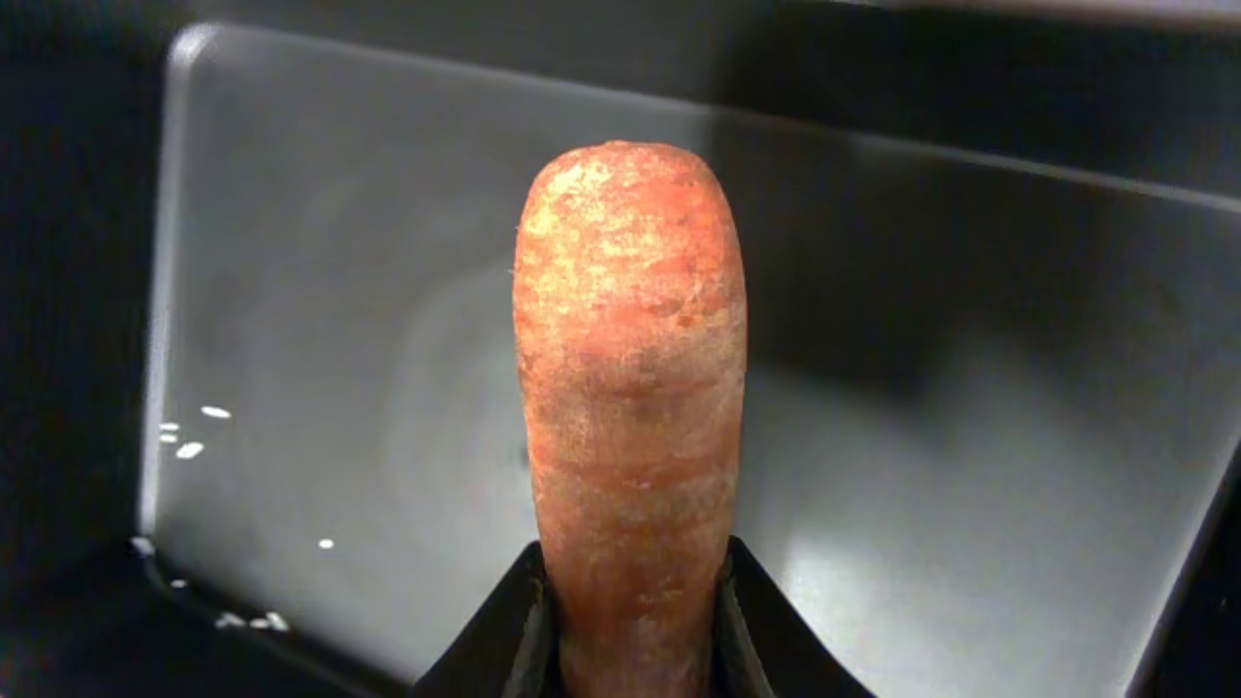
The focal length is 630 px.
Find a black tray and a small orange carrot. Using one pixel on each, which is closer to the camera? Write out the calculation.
Black tray: at (970, 485), depth ≈ 11.8 cm
Small orange carrot: at (627, 388), depth ≈ 6.6 cm
Comparison: 6.6 < 11.8
Answer: small orange carrot
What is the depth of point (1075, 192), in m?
0.108
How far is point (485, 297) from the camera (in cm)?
14.5
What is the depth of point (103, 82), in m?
0.153
